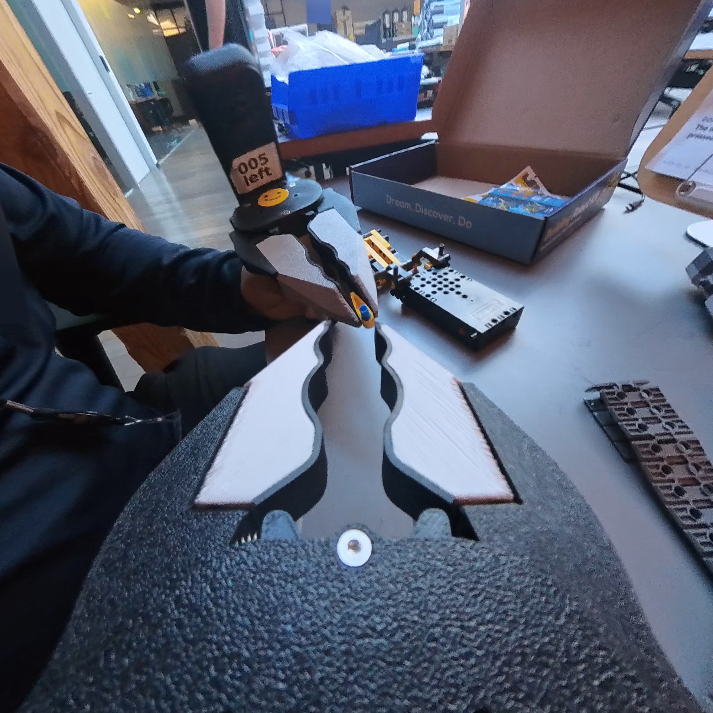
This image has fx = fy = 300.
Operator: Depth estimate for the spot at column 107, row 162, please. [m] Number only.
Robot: 3.71
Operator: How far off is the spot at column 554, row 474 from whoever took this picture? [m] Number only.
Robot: 0.07
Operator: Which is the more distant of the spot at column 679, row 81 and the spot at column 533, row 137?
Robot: spot at column 679, row 81
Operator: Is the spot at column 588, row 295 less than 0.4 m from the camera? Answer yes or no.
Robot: Yes.
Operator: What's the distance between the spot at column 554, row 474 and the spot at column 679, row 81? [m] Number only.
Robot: 2.03
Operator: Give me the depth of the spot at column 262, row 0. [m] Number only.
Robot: 4.35
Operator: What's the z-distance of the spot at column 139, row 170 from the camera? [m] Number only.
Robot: 3.84
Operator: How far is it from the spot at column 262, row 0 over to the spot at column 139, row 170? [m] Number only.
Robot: 3.17
